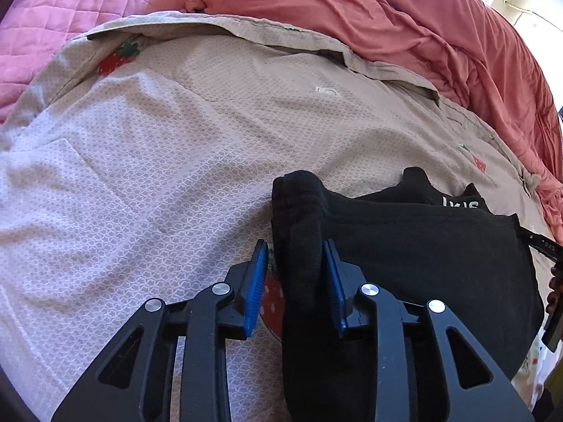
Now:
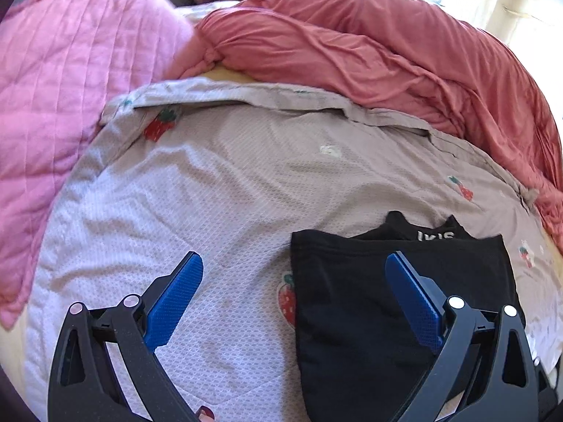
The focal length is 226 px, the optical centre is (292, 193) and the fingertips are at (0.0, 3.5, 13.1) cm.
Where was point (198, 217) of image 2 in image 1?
[139, 158]
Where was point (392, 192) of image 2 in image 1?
[408, 145]
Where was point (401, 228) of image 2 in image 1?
[423, 190]
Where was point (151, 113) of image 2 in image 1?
[109, 44]
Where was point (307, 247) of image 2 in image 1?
[301, 199]
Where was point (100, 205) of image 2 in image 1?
[28, 151]
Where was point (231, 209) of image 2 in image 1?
[187, 147]
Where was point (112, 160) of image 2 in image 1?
[55, 98]
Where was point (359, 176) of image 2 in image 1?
[367, 120]
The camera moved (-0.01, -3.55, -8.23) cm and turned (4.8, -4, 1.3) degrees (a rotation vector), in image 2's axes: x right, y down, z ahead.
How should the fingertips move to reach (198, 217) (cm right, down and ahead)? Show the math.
Match in image 1: (139, 158)
Lens distortion: too large to triangulate
Depth by eye ≈ 21.9 cm
Right of the camera ≈ -9.7 cm
Down from the camera ≈ 2.5 cm
Offset = (right, down, depth) - fingertips = (-9.7, 2.5, 21.9) - (0.0, 3.5, 13.1) = (-9.7, -1.0, 8.8) cm
Would closing now pinch that exact spot? no
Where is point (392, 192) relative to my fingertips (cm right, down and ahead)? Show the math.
Match in image 1: (408, 145)
Lens distortion: too large to triangulate
Depth by eye ≈ 29.7 cm
Right of the camera ≈ 14.0 cm
Down from the camera ≈ -0.2 cm
Offset = (right, down, depth) - fingertips = (14.0, -0.2, 29.7) - (0.0, 3.5, 13.1) = (14.0, -3.7, 16.6) cm
Would closing now pinch that exact spot? no
